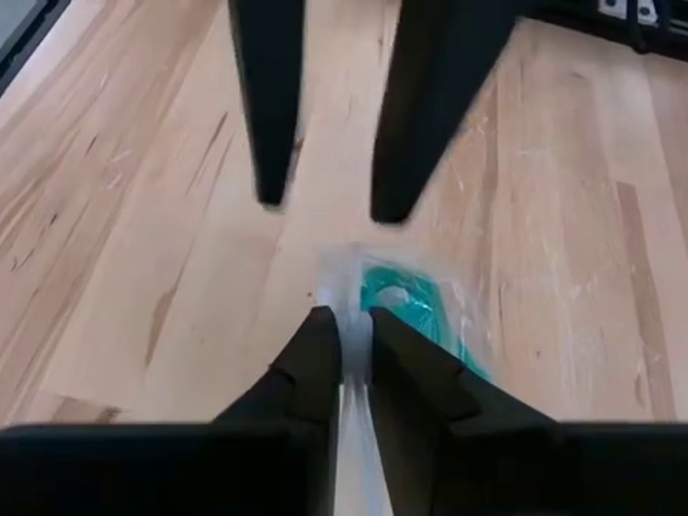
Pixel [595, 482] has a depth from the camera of 3.7 cm.
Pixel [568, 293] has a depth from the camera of 29.2 cm.
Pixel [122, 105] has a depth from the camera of 28.1 cm.
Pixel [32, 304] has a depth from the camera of 21.5 cm.
